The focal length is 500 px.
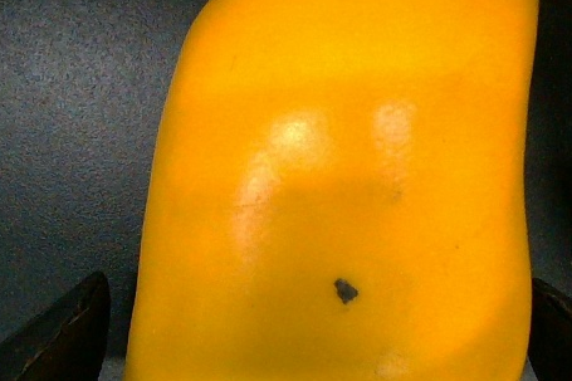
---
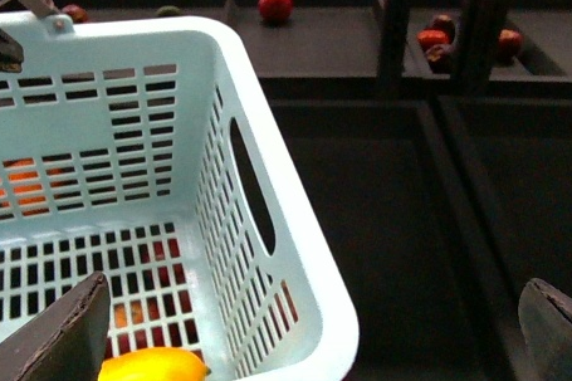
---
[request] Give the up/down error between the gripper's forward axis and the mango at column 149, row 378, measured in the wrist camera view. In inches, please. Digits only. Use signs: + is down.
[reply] 8.2
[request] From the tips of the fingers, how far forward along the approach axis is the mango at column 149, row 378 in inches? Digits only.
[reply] 5.7
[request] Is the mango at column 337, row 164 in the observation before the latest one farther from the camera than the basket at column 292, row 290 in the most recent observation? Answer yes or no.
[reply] no
